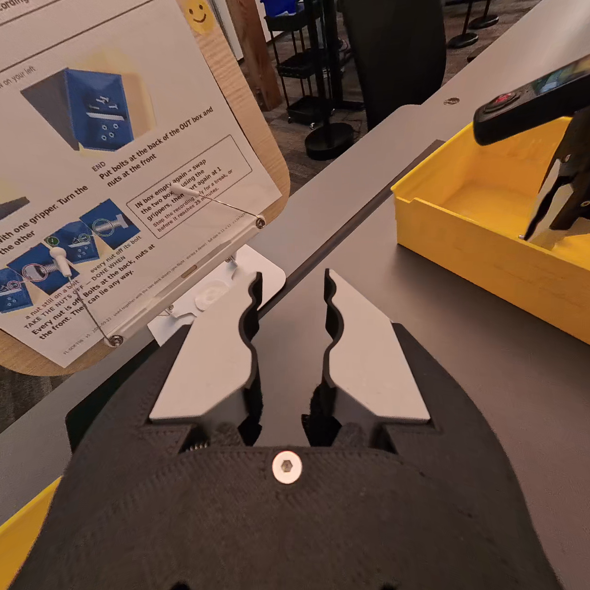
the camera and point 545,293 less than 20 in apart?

yes

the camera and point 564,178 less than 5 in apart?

no

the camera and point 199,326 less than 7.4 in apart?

yes

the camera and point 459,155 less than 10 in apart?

no

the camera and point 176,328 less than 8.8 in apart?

no

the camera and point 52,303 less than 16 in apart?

yes

